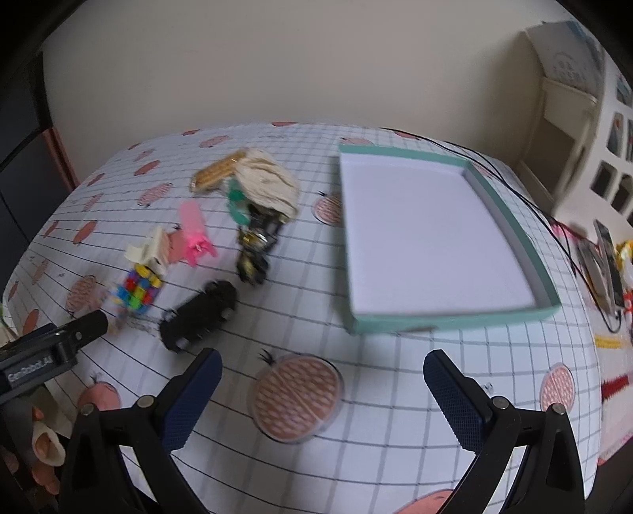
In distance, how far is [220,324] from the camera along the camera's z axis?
7.08 inches

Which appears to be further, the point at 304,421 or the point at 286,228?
the point at 286,228

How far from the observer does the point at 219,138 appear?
0.47 metres

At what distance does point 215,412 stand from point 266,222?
0.17m

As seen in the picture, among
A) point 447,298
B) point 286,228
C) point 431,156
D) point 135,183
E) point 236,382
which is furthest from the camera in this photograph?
point 135,183

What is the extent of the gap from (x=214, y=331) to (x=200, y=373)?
117mm

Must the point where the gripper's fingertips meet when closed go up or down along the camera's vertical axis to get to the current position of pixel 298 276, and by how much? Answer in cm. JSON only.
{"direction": "up", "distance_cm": 3.8}

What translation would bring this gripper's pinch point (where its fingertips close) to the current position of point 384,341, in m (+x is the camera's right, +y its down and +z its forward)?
(0.049, 0.013, 0.053)

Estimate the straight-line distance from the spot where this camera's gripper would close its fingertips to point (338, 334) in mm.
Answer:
60

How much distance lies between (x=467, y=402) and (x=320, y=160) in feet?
1.26

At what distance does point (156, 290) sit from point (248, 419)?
0.507 ft

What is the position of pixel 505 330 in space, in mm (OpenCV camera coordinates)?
(176, 49, 180)

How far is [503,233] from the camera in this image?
0.26 m

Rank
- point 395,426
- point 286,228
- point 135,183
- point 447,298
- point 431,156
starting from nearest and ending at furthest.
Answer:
point 395,426, point 447,298, point 286,228, point 431,156, point 135,183

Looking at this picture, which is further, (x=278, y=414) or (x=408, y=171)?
(x=408, y=171)

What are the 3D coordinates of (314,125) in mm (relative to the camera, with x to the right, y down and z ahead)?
(-14, -353, 480)

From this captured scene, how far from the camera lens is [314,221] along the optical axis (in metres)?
0.27

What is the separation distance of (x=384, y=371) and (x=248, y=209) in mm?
207

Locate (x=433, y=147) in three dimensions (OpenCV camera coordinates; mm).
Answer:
(238, -279, 421)

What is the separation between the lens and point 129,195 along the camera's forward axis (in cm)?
34.7

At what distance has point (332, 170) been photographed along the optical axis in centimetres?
34.1

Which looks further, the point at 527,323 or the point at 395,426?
the point at 527,323

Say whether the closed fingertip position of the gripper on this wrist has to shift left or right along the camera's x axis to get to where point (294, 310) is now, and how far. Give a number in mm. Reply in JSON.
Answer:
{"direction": "left", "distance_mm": 23}

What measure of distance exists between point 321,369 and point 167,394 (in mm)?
122

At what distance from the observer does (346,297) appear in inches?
8.18

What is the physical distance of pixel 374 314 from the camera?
196mm

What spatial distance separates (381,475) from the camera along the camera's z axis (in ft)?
0.40
